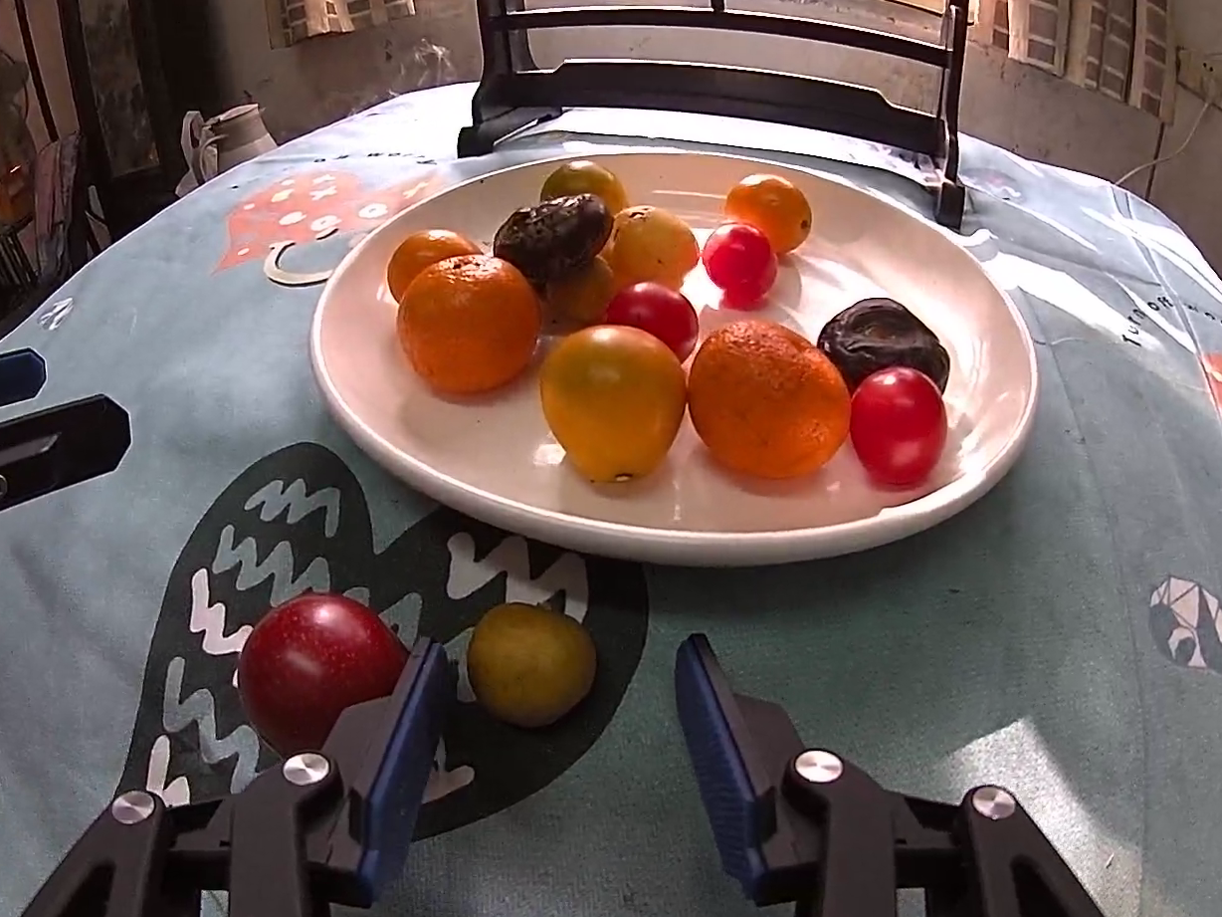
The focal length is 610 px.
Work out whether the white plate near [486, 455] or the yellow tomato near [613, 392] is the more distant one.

white plate

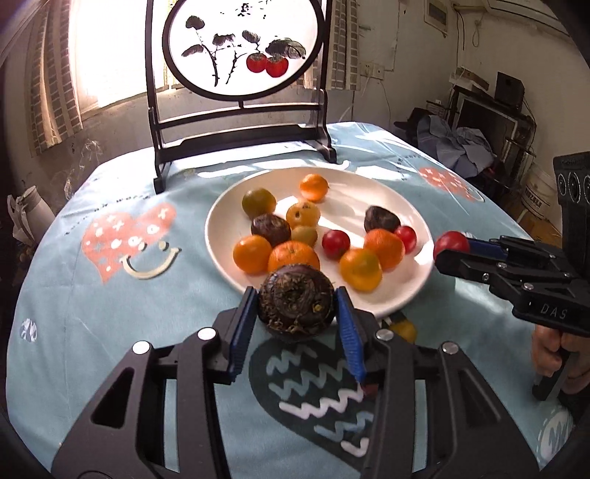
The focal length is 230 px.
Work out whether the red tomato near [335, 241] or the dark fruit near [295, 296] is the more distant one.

red tomato

